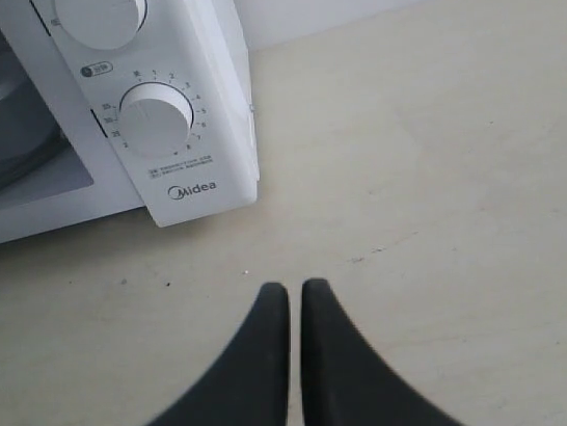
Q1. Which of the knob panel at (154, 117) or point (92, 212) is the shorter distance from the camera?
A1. The knob panel at (154, 117).

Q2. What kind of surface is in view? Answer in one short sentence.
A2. It is a flat, pale beige surface with a few dark marks and specks.

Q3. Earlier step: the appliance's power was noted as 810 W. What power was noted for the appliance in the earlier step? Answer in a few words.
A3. 810 W

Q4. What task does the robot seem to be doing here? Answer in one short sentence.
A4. The gripper seems to be working near the appliance, perhaps to operate it, but the exact task isn't clear.

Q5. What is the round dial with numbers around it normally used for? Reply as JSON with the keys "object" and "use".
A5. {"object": "numbered dial", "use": "turning to set the time"}

